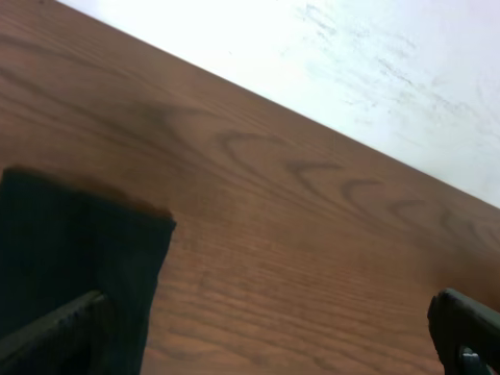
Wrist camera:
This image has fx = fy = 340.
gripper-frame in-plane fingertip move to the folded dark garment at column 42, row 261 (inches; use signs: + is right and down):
[-7.2, 3.8]
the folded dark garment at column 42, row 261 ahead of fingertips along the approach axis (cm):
14.1
